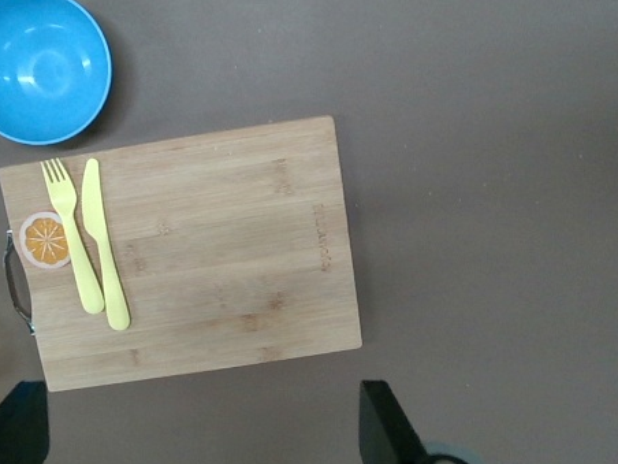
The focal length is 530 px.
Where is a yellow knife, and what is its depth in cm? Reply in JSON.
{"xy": [92, 193], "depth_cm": 51.3}
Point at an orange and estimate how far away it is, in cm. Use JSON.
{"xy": [44, 248], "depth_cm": 51.9}
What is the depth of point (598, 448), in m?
0.568
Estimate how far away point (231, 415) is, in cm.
56.1
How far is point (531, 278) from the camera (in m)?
0.543
